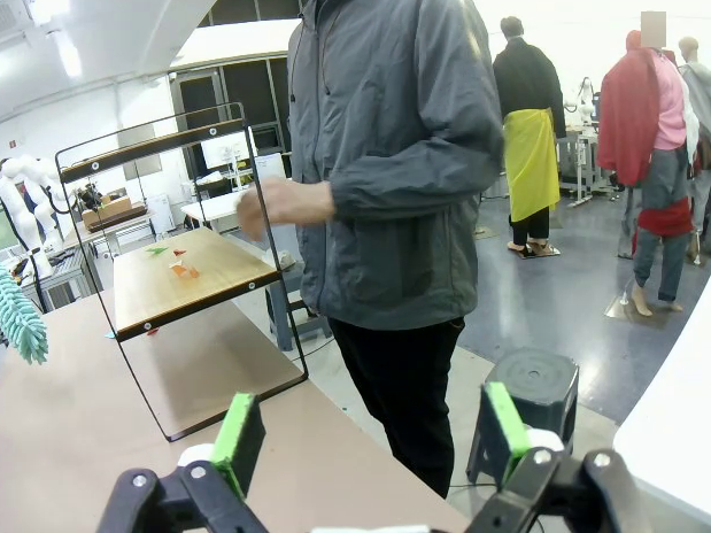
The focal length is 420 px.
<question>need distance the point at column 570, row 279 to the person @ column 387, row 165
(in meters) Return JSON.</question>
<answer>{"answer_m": 2.37}</answer>
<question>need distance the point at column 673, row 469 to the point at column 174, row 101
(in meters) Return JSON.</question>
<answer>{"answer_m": 6.80}</answer>
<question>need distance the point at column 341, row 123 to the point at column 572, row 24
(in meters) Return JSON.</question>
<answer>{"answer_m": 5.46}</answer>
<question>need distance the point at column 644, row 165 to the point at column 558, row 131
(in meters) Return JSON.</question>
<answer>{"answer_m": 1.13}</answer>
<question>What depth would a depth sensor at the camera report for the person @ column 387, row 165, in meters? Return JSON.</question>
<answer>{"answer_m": 0.54}</answer>
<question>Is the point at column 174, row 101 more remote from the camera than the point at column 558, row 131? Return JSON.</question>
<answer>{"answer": true}</answer>
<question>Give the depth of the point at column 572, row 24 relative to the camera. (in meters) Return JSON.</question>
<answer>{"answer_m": 4.22}</answer>
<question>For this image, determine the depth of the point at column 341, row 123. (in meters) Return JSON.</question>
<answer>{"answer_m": 0.61}</answer>
